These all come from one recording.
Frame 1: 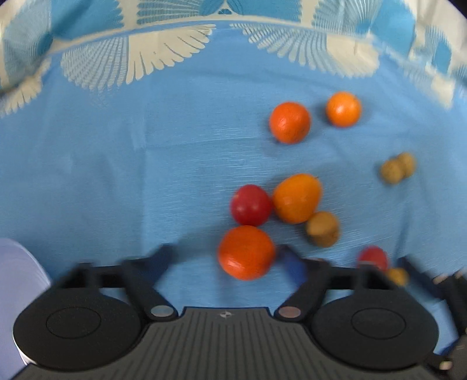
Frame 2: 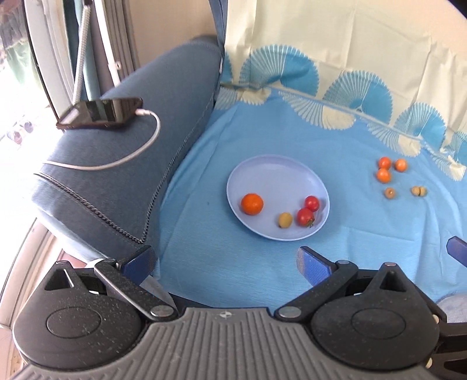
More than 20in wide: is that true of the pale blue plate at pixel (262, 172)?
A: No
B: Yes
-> A
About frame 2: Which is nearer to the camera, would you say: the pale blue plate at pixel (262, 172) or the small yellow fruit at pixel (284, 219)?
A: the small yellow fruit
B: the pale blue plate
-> A
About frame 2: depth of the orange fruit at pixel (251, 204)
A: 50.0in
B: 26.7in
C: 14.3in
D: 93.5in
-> C
